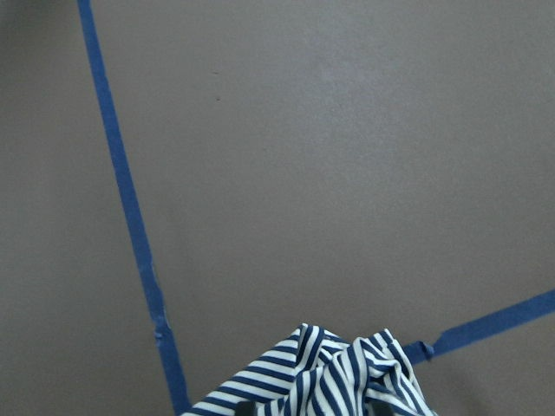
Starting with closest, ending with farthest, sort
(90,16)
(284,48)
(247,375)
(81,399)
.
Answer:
(247,375)
(81,399)
(284,48)
(90,16)

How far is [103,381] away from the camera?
216 millimetres

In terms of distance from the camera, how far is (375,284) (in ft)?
0.708

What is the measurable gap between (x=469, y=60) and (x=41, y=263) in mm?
295

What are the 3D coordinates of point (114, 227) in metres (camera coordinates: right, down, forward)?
(-0.101, 0.013, 0.246)

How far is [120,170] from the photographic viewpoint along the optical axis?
0.853 ft

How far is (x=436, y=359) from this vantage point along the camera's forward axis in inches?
7.90

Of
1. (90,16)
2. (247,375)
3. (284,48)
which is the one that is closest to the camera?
(247,375)

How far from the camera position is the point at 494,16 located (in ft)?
0.859

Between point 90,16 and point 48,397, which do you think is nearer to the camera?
point 48,397

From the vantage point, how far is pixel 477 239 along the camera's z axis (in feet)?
0.712

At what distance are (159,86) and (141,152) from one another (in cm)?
5.1

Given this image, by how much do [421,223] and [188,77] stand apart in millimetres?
181

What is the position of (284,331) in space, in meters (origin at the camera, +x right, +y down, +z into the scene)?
(0.003, 0.066, 0.213)

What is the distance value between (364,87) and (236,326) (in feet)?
0.545

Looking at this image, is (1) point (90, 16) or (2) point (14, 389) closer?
(2) point (14, 389)

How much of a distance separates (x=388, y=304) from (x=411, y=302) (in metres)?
0.012

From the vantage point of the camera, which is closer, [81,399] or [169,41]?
[81,399]

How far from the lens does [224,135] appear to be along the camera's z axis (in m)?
0.259

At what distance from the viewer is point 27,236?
0.252 metres

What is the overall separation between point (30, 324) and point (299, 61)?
0.233 m

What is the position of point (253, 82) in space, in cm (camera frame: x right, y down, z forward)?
(-1.7, -8.3, 26.9)

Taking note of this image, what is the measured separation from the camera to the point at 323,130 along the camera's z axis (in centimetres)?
25.1
